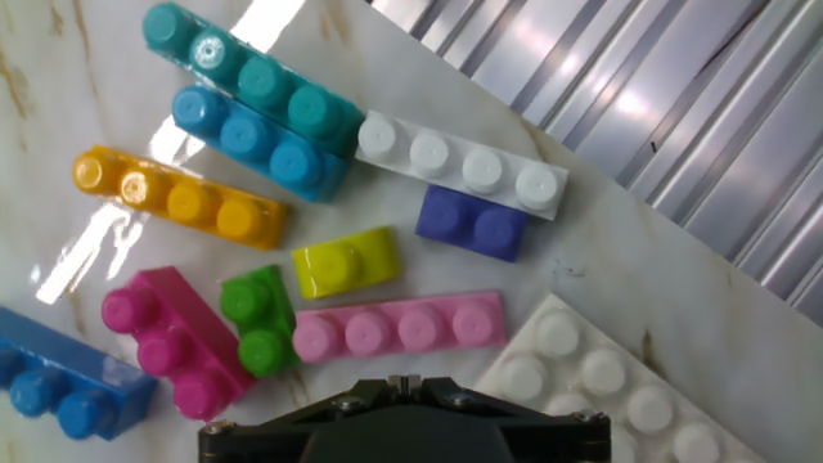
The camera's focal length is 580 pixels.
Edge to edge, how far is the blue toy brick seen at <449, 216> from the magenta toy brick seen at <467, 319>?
2 cm
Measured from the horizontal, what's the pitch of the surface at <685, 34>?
1 deg
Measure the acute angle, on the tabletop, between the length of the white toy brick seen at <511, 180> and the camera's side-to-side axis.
18 deg
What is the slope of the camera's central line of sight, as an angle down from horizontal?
84 deg
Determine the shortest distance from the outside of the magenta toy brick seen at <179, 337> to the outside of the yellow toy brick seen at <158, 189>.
3 cm
